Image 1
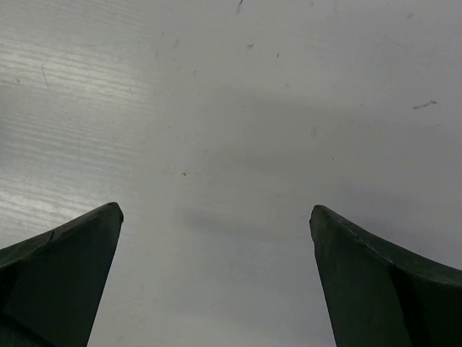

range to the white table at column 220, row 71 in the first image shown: 22.7 centimeters
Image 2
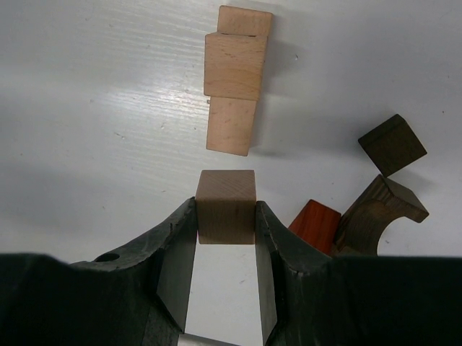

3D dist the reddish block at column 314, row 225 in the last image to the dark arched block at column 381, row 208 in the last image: 4.9 centimeters
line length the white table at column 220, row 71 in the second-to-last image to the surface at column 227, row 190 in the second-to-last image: 8.3 centimeters
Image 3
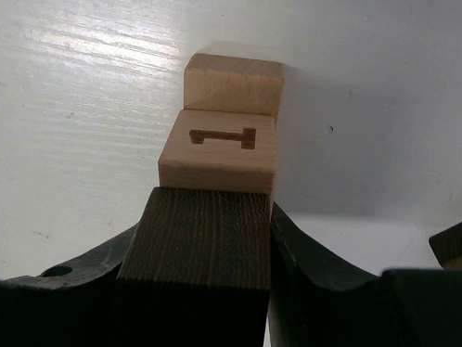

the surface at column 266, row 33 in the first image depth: 22.6 centimeters
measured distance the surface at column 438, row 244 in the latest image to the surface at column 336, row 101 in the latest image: 7.9 centimeters
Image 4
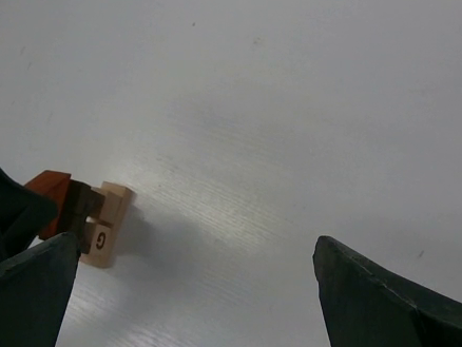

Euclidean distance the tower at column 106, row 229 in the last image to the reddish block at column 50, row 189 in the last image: 8.8 centimeters
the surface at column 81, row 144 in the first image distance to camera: 22.5 centimeters
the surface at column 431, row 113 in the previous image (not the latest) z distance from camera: 12.3 centimeters
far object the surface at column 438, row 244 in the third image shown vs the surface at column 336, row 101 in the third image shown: the surface at column 438, row 244 in the third image shown
